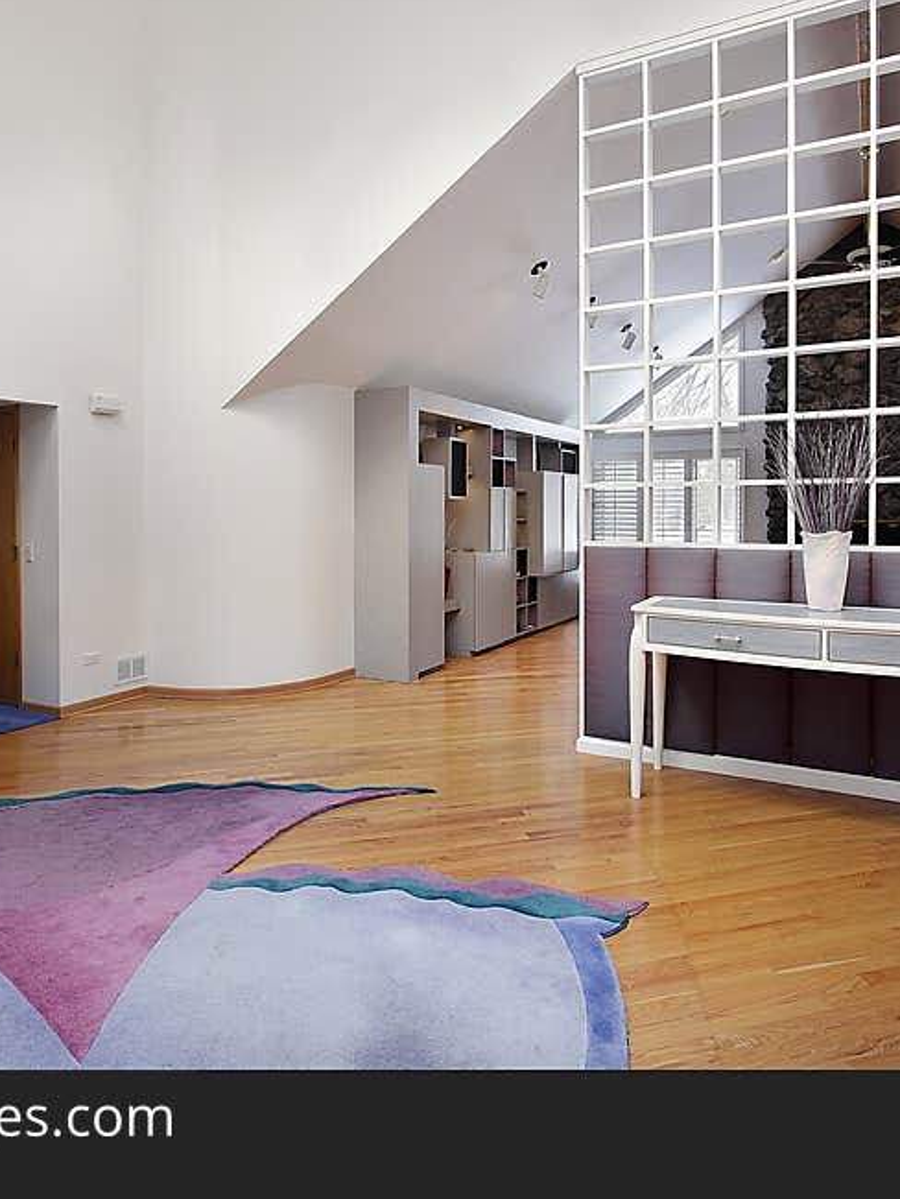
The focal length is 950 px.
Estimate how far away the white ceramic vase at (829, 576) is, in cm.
353.5
